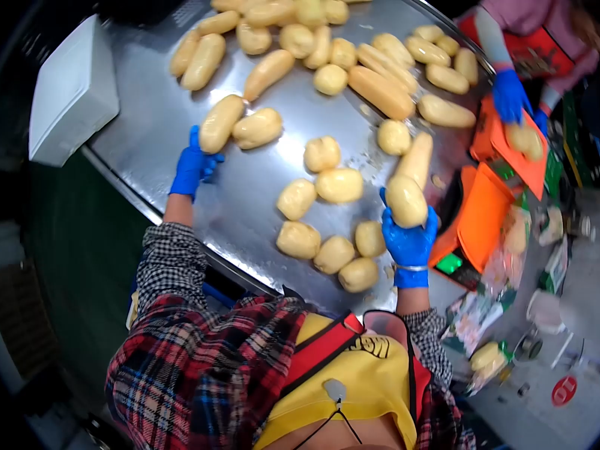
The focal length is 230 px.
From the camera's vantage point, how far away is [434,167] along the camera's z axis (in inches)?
20.71

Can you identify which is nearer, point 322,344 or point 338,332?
point 322,344

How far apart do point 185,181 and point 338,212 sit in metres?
0.34

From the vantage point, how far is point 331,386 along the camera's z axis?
17.3 cm

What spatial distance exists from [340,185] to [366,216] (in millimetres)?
102

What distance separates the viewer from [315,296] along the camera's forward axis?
53.2 centimetres

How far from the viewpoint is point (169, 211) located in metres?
0.38

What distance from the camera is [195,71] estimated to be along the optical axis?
0.43 meters

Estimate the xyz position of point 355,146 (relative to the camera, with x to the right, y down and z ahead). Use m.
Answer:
(0.129, -0.184, 0.510)

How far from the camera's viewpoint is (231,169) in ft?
1.65

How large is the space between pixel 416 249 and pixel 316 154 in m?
0.27

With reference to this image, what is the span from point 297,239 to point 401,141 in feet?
1.04

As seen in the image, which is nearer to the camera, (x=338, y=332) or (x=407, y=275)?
(x=338, y=332)

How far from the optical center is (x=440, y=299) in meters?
0.56

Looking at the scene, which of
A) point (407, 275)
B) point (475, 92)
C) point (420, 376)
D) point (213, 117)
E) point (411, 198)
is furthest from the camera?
point (475, 92)

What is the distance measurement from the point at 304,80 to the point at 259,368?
573mm

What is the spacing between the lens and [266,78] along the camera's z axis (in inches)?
17.27

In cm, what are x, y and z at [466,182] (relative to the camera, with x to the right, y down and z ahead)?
(42.9, -11.1, 47.7)

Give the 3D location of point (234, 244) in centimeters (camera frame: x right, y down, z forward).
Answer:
(-15.0, 4.4, 51.2)

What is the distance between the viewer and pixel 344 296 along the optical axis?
0.54 meters

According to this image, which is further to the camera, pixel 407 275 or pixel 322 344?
pixel 407 275

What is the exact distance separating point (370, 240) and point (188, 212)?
373 millimetres

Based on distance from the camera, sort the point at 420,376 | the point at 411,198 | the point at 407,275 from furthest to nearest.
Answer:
the point at 407,275
the point at 411,198
the point at 420,376
